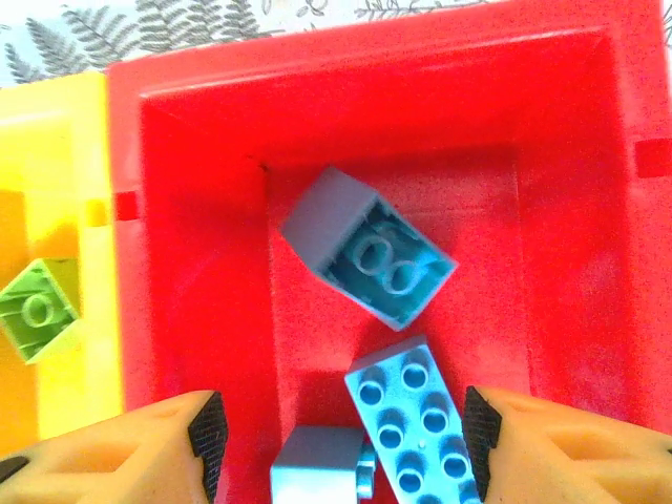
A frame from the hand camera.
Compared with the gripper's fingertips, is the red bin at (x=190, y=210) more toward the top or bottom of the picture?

Top.

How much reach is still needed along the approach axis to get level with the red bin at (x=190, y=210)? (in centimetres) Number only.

4

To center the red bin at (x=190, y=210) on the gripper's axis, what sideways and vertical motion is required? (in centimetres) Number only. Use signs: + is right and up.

-4, 3

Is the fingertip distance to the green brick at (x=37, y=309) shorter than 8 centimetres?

No.

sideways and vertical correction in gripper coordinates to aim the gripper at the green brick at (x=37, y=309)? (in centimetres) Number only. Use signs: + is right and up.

-13, -2

